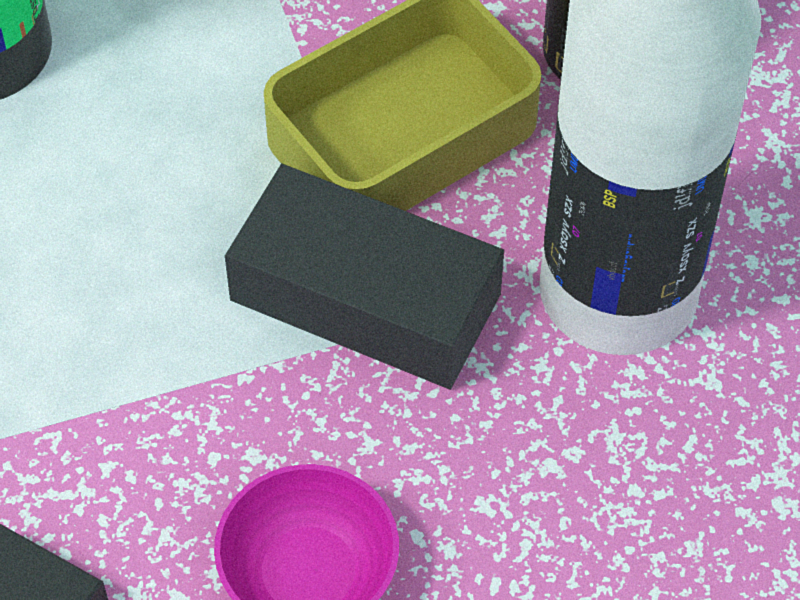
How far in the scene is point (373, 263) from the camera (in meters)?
1.12

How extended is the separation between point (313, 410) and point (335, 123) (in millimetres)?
188

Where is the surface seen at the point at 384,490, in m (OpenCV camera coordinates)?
(-0.008, 0.099, 1.104)

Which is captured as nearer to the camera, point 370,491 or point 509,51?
point 370,491

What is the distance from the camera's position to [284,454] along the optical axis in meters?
1.11

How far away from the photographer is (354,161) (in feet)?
3.98

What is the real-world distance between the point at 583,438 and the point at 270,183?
21.8 centimetres

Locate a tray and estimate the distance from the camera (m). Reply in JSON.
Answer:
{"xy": [405, 101], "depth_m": 1.235}

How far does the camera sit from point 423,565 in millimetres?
1081

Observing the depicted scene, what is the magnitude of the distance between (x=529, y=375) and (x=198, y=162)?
0.761ft

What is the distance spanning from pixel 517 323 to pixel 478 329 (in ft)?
0.09

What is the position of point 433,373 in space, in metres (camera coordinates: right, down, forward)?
(0.018, 0.039, 1.128)

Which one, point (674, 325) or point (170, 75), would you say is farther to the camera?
point (170, 75)

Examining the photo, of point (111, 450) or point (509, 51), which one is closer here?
point (111, 450)

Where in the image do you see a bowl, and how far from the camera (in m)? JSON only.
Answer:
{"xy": [306, 538], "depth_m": 1.085}

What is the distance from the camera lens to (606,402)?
113.2cm

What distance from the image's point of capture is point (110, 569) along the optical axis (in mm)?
1080

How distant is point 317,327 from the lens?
1144mm

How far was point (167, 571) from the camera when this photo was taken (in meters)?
1.08
